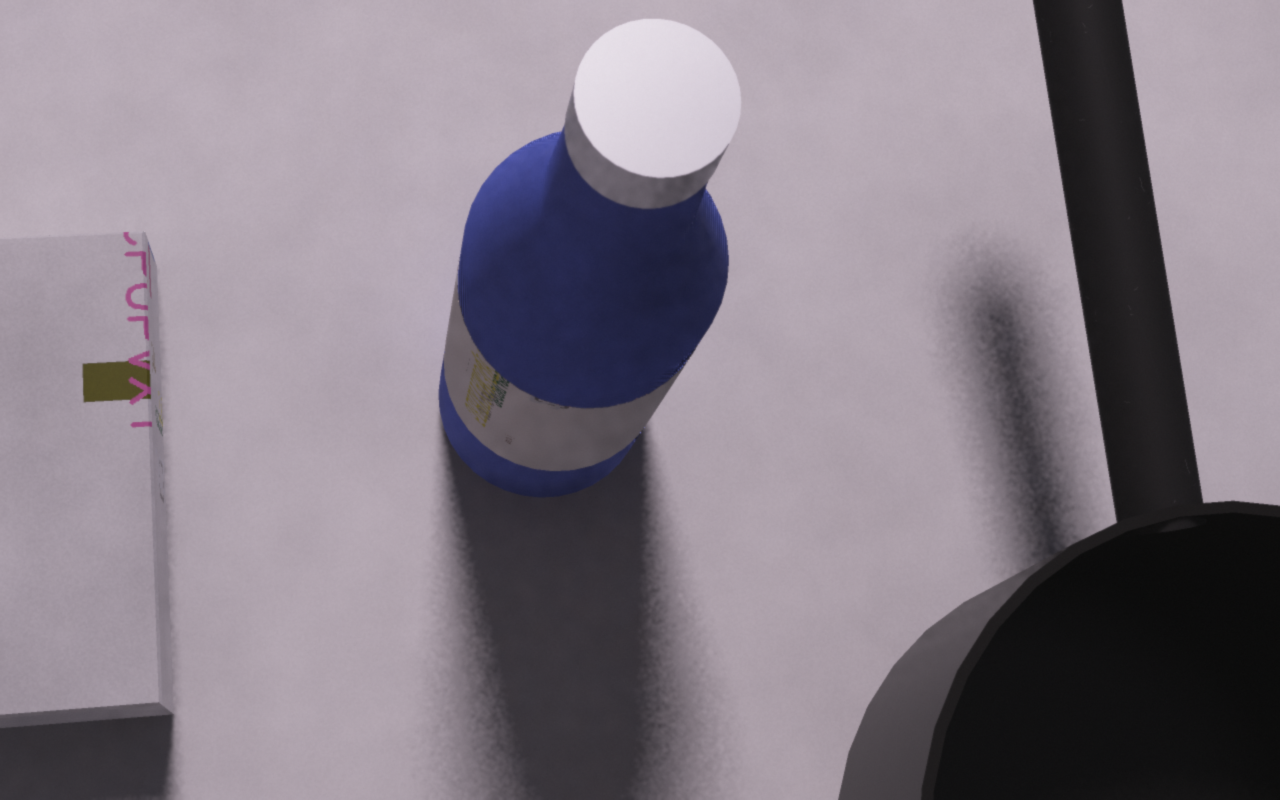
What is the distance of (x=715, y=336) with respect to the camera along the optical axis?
0.581 m

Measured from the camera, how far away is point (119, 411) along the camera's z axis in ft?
1.698

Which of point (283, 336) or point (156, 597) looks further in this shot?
point (283, 336)

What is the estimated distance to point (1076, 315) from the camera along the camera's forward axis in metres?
0.598

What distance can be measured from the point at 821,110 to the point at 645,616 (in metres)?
0.166

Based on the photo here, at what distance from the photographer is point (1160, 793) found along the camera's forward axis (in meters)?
0.563

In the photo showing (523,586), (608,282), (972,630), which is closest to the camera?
(608,282)

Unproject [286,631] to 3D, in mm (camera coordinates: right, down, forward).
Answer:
(-98, 64, 544)

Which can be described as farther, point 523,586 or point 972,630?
point 523,586

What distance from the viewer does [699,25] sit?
0.603 m

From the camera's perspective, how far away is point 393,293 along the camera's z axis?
0.570 meters

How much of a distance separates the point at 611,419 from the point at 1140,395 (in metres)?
0.134

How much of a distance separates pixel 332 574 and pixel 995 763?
196 millimetres

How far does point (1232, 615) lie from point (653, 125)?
0.312 metres

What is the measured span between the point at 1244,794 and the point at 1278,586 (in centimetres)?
6.6

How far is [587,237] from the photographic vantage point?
1.252ft

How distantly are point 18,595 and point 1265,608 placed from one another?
34.6 centimetres

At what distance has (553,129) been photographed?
1.930ft

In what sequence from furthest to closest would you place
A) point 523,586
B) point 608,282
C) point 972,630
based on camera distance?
point 523,586, point 972,630, point 608,282

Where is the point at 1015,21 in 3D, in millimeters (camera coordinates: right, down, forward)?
(119, -120, 618)

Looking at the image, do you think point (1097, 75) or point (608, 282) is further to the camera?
point (1097, 75)

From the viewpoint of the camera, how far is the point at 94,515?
0.510m

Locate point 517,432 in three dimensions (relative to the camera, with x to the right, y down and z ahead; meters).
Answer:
(-0.031, 0.008, 0.489)
